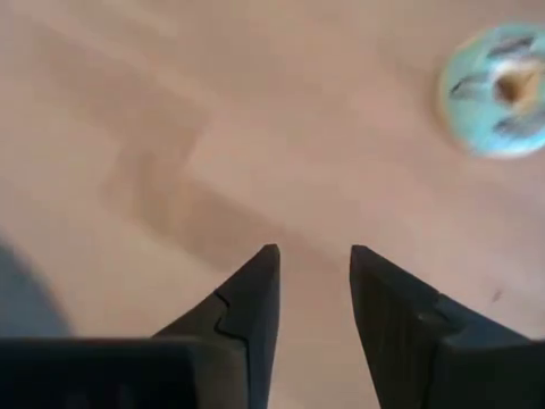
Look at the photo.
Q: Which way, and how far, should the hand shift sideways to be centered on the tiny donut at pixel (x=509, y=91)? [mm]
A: right by 122 mm
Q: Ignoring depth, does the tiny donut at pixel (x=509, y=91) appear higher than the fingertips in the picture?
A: yes
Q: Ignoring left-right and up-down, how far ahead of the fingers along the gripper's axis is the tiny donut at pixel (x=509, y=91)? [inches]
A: 5.1 in
